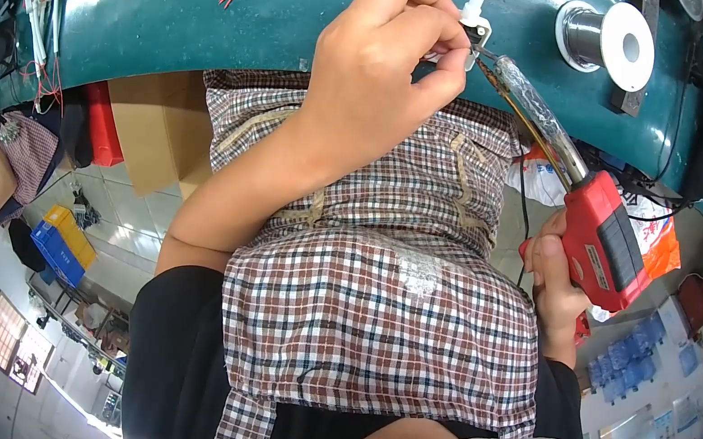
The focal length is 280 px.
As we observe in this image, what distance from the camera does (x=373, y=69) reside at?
0.108 metres

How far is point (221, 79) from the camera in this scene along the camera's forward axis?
1.019ft

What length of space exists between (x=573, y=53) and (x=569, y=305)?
20.1cm

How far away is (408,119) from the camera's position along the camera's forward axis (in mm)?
144

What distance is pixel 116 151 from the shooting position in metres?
0.524

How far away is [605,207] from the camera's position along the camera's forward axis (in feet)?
0.325

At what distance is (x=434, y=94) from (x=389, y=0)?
59 millimetres

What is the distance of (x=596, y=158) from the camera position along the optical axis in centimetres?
32.7

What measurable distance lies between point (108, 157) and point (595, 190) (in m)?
0.958

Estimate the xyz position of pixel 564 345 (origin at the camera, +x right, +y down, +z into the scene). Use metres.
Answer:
(0.226, 0.140, 0.209)

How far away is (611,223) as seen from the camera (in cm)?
9.8

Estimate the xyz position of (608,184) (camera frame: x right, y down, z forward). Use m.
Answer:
(0.136, -0.016, 0.099)

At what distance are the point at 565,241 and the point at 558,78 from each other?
5.60 inches

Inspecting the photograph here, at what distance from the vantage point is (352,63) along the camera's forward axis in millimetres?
110

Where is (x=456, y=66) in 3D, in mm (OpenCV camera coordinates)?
(62, -90, 138)

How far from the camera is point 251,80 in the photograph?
28.7cm
